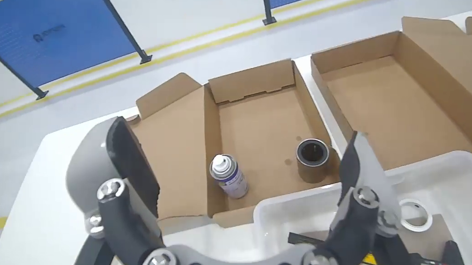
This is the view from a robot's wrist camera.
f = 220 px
By my estimate, the spray can is 33.5 centimeters from the camera.
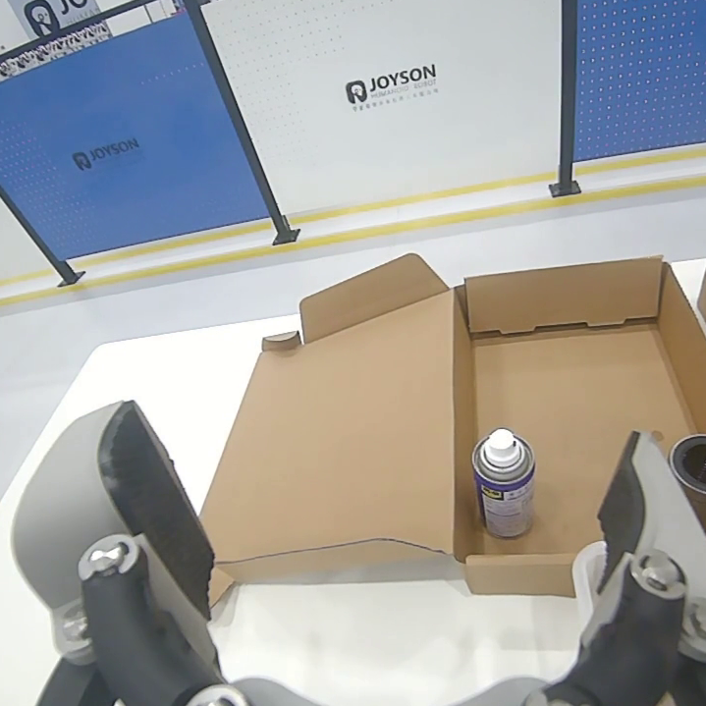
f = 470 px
By my estimate, the spray can is 33.4 centimeters from the camera.
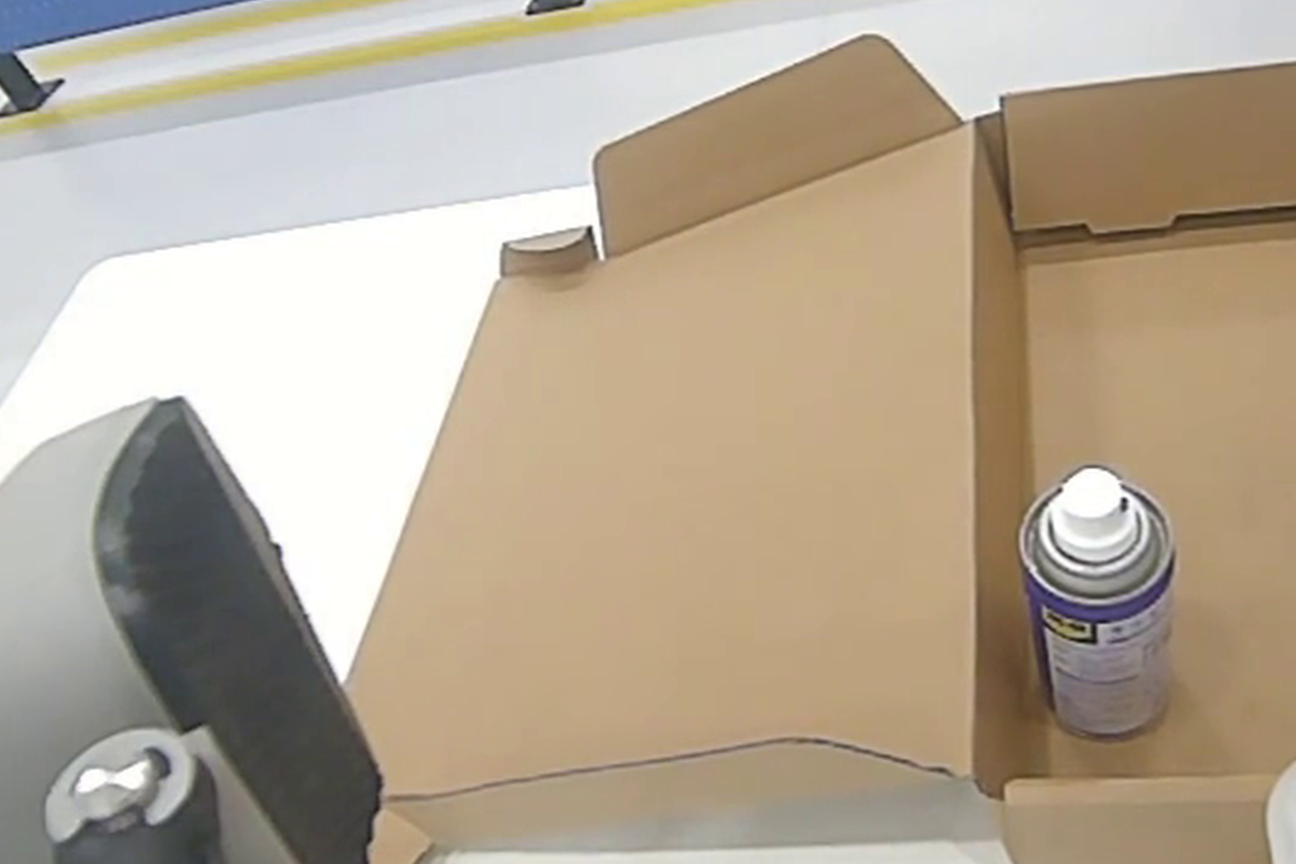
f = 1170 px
By my estimate, the spray can is 32.5 centimeters from the camera.
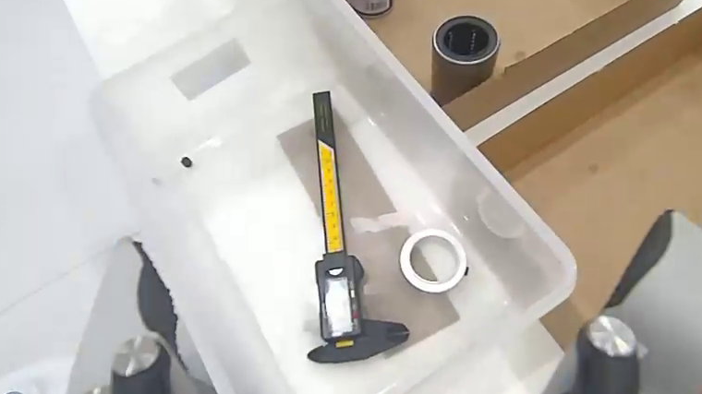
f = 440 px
By my estimate, the black cylinder is 36.0 centimeters from the camera.
